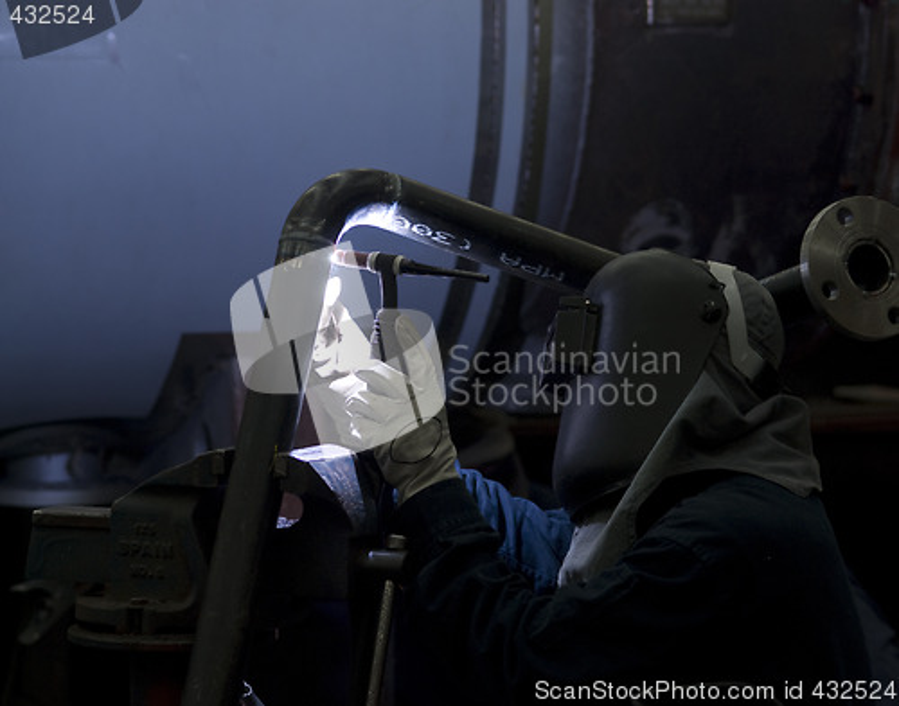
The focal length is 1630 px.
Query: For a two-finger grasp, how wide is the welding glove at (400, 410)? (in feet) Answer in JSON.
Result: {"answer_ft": 0.4}
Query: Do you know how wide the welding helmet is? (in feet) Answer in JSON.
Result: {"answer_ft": 0.8}
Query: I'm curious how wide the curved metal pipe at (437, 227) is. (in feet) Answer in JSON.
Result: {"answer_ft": 0.2}
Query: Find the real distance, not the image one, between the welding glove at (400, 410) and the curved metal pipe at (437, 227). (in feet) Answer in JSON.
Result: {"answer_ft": 0.7}
